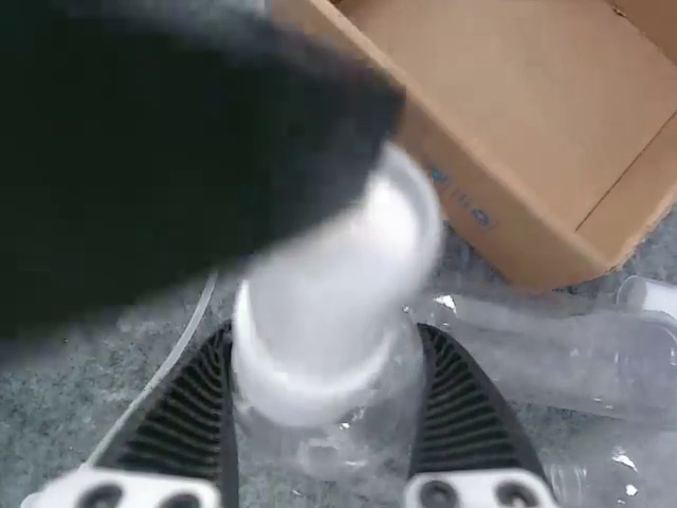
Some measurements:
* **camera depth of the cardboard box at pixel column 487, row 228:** 18.4 centimeters
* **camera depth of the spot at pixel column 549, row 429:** 19.5 centimeters
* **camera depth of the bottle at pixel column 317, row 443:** 11.0 centimeters
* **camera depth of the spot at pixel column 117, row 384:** 18.7 centimeters
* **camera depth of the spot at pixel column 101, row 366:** 18.8 centimeters
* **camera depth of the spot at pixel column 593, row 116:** 23.5 centimeters
